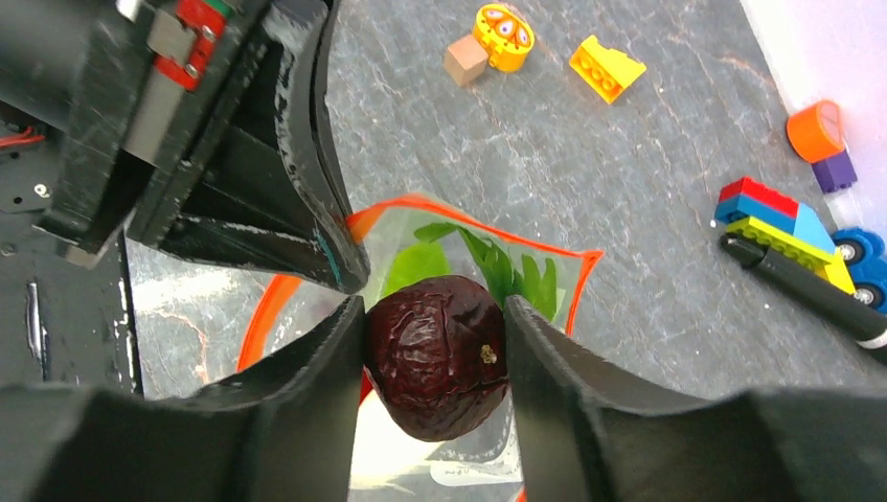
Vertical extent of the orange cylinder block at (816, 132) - 33 millimeters
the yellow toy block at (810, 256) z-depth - 447 millimeters
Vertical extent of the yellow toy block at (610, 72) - 33 millimeters
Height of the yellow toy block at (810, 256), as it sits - 33 millimeters
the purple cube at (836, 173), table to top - 19 millimeters
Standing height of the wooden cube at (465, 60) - 30 millimeters
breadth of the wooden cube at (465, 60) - 41 millimeters
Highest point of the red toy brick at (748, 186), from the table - 33 millimeters
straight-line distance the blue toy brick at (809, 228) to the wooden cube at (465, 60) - 380 millimeters
